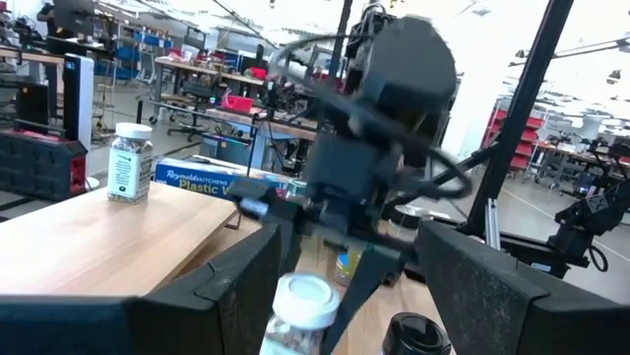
Calling sorted(objects, key=lambda o: o.y) on pixel coordinates with y pointing down, which is last, the white-lidded spice jar at (132, 147) or the black-lidded jar at (416, 336)?
A. the black-lidded jar B. the white-lidded spice jar
-> A. the black-lidded jar
From the camera's view, does putting your hand on the left side of the black-lidded jar at (416, 336) and pushing move the black-lidded jar at (416, 336) toward the white-lidded spice jar at (132, 147)?
A. no B. yes
-> A. no
If the picture were rotated 90 degrees clockwise, would the black-lidded jar at (416, 336) appear above or below the white-lidded spice jar at (132, 147)?
A. above B. below
-> B. below
After exchanging the positions of the black-lidded jar at (416, 336) and the white-lidded spice jar at (132, 147), would the camera see the white-lidded spice jar at (132, 147) as the nearer of the two?
A. no B. yes
-> B. yes
